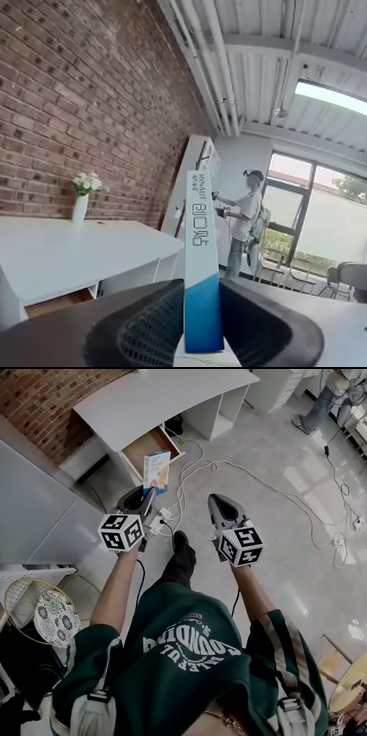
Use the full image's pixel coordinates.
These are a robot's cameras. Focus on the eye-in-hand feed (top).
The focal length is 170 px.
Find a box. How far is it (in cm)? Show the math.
Location: (199, 257)
Edge pixels: (185, 262), (216, 260)
Span in the image = sqrt((216 - 185)^2 + (262 - 260)^2) = 31 px
True span: about 2.0 cm
Distance from the camera = focal length * true span / span in the image = 170 * 2.0 / 31 = 11.0 cm
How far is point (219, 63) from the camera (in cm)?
168.1
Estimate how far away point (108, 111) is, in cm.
100.5
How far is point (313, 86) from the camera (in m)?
1.379
